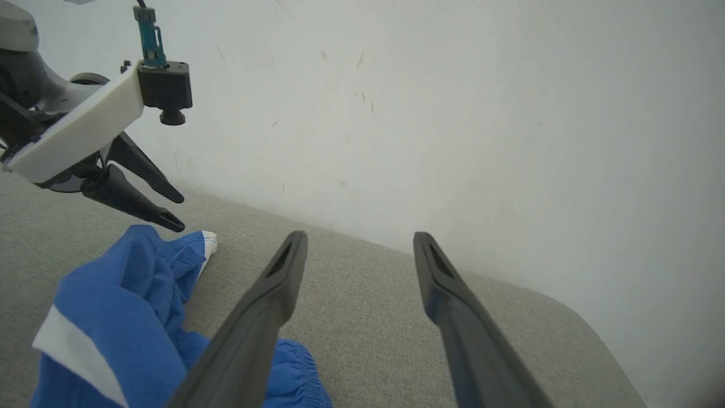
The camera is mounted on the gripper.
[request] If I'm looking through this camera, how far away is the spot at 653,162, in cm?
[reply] 39.1 cm
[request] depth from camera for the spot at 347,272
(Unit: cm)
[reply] 36.0 cm
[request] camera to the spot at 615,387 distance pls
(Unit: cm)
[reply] 28.5 cm
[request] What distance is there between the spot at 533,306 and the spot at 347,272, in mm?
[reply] 270 mm
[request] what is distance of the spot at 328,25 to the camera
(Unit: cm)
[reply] 42.9 cm
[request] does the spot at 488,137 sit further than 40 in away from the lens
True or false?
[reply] false
